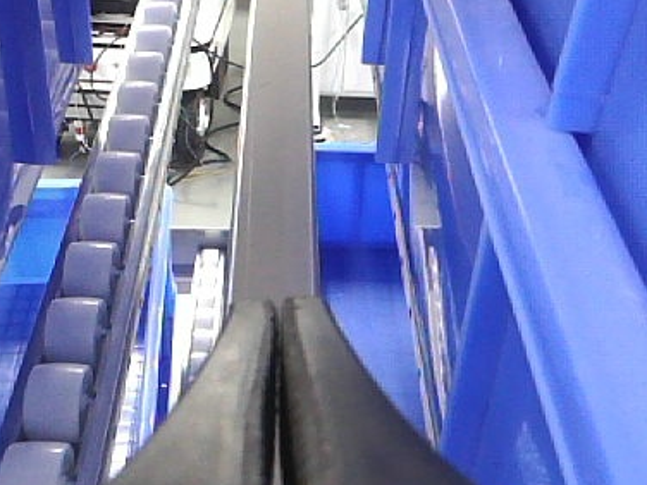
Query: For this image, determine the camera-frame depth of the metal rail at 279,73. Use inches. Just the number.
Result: 20.8
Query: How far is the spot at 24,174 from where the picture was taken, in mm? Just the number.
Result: 448
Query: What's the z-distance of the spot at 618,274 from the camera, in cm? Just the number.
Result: 14.5
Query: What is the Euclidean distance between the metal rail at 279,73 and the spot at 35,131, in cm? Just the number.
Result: 16.8
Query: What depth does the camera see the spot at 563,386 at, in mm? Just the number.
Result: 132
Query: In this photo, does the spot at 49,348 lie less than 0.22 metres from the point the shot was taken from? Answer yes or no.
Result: no
